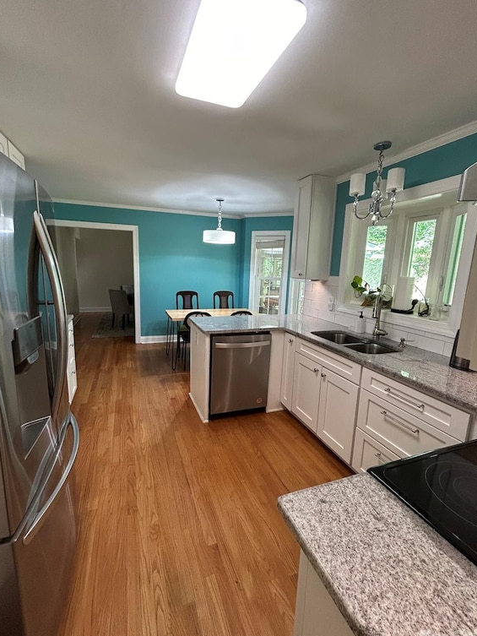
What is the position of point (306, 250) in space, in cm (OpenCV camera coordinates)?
(74, -74, 322)

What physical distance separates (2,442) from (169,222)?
503cm

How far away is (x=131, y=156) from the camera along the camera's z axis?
2698 millimetres

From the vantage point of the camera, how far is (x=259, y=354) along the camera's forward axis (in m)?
2.86

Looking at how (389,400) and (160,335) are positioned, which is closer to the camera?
(389,400)

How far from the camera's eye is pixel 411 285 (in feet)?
8.25

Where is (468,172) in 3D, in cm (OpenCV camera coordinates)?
(56, -35, 72)

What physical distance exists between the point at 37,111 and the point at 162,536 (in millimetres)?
2733

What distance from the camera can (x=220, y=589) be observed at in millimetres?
1366

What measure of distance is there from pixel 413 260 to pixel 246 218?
373 cm

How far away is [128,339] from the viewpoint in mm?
5649

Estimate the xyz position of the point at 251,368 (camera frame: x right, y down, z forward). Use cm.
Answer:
(12, 49, 286)

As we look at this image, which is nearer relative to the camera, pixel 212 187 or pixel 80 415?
pixel 80 415

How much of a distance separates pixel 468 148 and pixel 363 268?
126 centimetres

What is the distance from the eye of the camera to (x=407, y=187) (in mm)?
2387

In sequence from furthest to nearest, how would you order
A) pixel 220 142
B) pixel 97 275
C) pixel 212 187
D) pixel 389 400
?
pixel 97 275 → pixel 212 187 → pixel 220 142 → pixel 389 400

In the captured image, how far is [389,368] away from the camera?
5.95 feet

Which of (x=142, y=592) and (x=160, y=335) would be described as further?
(x=160, y=335)

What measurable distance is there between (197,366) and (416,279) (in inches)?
85.9

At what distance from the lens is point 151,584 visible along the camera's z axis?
1365 mm

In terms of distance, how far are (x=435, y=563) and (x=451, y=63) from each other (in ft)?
6.19

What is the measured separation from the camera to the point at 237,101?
4.87ft

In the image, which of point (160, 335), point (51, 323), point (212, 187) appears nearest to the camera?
point (51, 323)
